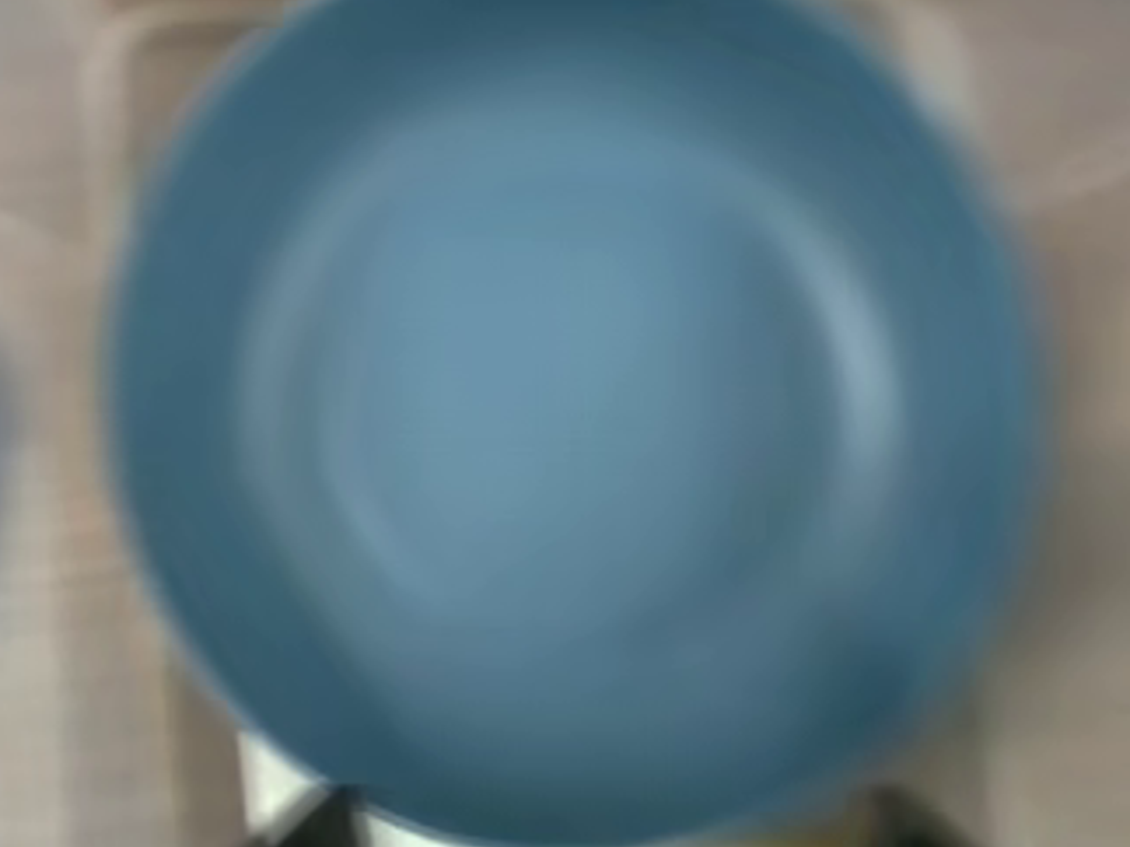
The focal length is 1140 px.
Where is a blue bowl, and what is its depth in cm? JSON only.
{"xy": [575, 362], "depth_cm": 29.2}
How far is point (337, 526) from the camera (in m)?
0.274
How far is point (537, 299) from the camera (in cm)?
29.2
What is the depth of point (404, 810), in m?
0.226
